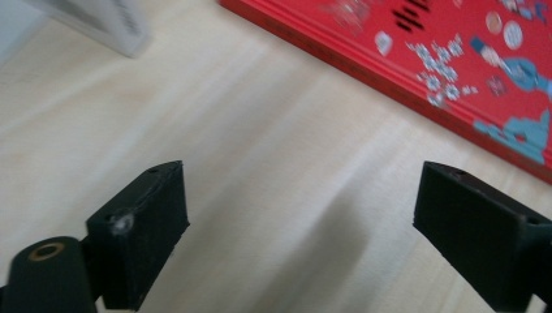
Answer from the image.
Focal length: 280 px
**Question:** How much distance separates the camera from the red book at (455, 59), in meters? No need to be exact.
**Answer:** About 0.14 meters

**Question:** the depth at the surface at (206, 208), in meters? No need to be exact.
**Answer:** About 0.12 meters

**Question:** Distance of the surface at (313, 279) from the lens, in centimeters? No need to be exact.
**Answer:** About 11 centimeters

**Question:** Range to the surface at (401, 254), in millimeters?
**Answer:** About 120 millimeters

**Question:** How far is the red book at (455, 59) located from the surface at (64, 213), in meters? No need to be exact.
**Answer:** About 0.19 meters

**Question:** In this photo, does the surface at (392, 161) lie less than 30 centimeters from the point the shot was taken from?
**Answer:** Yes

